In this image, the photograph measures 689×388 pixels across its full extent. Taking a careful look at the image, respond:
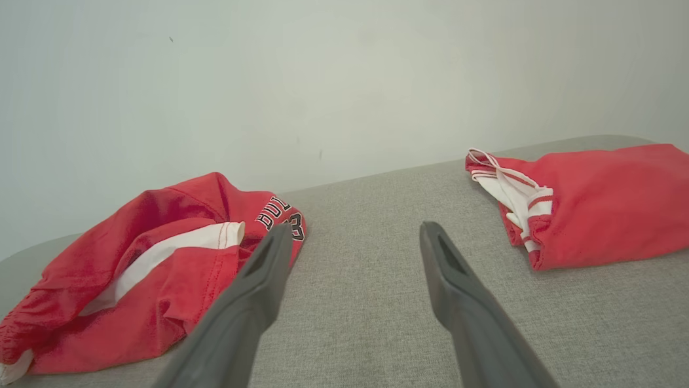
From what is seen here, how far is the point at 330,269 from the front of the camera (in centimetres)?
27.1

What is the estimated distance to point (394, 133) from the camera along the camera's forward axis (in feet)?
1.912

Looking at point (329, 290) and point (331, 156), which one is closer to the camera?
point (329, 290)

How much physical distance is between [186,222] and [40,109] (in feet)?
1.990

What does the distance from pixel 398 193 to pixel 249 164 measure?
366 millimetres

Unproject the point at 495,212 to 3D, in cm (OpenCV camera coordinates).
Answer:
(14.1, 1.7, 28.8)

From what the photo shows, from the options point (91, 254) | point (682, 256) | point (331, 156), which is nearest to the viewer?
point (682, 256)

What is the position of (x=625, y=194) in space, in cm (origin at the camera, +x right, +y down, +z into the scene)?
(20.8, -0.1, 21.9)

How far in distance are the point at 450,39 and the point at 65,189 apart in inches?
32.11

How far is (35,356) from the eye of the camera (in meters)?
0.243

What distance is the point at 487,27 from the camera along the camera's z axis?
502mm

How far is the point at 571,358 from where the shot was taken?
0.159 meters

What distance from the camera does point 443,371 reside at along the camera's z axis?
0.171m

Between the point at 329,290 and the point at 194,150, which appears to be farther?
the point at 194,150

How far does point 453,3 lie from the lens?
0.496 m

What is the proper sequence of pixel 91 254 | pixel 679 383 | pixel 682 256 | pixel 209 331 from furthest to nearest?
pixel 91 254 > pixel 682 256 > pixel 679 383 > pixel 209 331

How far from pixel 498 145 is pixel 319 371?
1.703 ft

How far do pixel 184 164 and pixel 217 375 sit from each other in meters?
0.662

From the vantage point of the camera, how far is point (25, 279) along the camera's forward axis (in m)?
0.421

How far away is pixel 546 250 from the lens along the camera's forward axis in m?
0.197

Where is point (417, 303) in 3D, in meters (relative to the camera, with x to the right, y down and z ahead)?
(0.052, 0.077, 0.216)

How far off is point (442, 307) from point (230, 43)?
586 millimetres

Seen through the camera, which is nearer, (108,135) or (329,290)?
(329,290)
